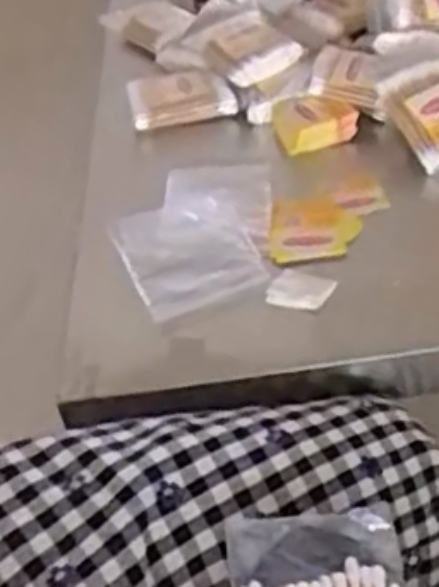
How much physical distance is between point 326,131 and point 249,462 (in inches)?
11.63

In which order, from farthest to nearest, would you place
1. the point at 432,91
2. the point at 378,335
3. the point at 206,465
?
the point at 432,91, the point at 378,335, the point at 206,465

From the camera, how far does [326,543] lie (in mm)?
362

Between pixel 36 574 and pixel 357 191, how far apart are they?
33.2 cm

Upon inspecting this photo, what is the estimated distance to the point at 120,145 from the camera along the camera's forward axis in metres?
0.694

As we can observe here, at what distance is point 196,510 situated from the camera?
39.4 centimetres

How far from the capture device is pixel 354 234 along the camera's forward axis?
0.566 meters

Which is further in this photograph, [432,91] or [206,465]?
[432,91]

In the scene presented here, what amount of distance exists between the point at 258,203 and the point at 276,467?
0.231 metres

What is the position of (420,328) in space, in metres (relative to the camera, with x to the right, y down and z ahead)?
(0.104, 0.018, 0.489)

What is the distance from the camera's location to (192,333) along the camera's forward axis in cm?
51.3

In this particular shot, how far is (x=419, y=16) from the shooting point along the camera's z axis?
2.236ft

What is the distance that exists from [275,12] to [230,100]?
0.105m

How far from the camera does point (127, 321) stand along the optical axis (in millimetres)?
524

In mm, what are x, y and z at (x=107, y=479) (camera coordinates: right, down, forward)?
(-45, 76, 397)

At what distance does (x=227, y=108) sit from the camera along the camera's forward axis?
27.64 inches

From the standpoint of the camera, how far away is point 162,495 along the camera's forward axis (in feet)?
1.292

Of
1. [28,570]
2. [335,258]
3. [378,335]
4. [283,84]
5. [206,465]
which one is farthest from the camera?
[283,84]

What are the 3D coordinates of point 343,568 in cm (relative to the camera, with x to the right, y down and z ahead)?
(4.6, 10.2, 35.0)

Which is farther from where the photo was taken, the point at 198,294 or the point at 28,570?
the point at 198,294

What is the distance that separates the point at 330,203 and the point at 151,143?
15.7 centimetres

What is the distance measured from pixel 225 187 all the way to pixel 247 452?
25.0 centimetres

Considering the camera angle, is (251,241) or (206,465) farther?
(251,241)
